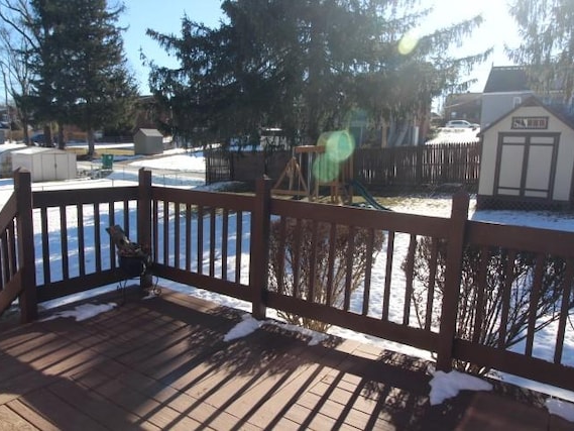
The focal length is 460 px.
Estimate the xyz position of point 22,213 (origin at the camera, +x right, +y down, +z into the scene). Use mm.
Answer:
(-1912, -15, 3389)

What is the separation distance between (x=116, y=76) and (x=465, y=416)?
1297 inches

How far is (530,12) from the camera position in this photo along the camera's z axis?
13.5m

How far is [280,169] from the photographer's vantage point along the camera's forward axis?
700 inches

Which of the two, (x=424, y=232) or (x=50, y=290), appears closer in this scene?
(x=424, y=232)

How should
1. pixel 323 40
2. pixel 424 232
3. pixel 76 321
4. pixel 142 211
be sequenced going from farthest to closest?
pixel 323 40, pixel 142 211, pixel 76 321, pixel 424 232

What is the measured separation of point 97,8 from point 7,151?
12948mm

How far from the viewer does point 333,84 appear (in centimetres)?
1312

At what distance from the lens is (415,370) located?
2.81 meters

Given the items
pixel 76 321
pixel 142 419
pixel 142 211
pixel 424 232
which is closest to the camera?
pixel 142 419

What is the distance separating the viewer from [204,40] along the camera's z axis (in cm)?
1396

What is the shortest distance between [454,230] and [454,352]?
2.44 ft

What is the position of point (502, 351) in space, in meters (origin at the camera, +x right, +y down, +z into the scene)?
(1.23, 0.78, 2.58)

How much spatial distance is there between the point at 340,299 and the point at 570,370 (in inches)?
95.0

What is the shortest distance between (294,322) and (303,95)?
10.3 m

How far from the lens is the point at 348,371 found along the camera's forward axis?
2789 mm

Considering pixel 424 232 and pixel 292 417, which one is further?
pixel 424 232

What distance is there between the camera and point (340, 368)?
2829 millimetres

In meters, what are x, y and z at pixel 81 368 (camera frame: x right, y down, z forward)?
(-1.23, 0.92, 2.79)

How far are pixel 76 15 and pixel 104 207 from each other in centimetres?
2172

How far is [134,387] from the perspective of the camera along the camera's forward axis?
8.49 ft

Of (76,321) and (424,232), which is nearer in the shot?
(424,232)

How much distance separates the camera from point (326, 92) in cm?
1318
